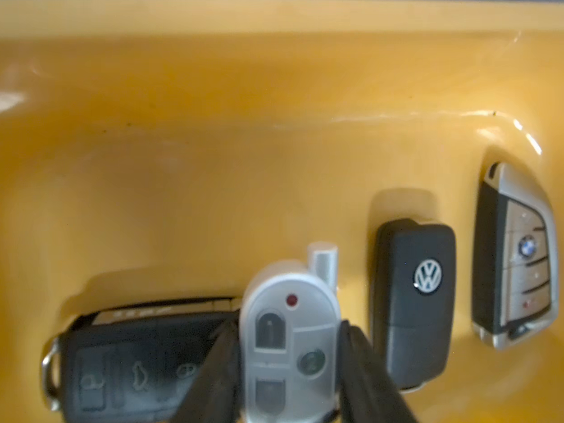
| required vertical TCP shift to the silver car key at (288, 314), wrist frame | Up by 1.9 centimeters. |
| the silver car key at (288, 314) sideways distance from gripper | Right by 0.1 centimeters. |
